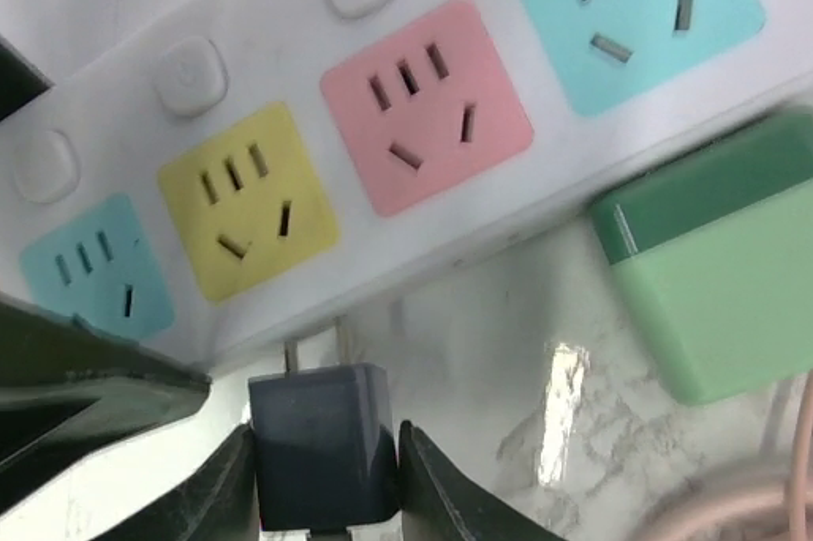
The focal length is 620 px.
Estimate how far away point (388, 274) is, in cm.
12.8
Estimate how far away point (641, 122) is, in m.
0.117
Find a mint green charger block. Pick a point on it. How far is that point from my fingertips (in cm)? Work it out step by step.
Where the fingertips would meet: at (330, 442), depth ≈ 14.9 cm
Mint green charger block: at (726, 242), depth ≈ 11.7 cm
Forward = object depth - fingertip depth = 11.7 - 14.9 = -3.2 cm
Right of the fingertips ≈ 7.6 cm
Down from the fingertips ≈ -4.2 cm
Total distance = √(forward² + right² + down²) = √((-3.2)² + 7.6² + (-4.2)²) = 9.3 cm
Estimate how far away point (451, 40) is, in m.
0.124
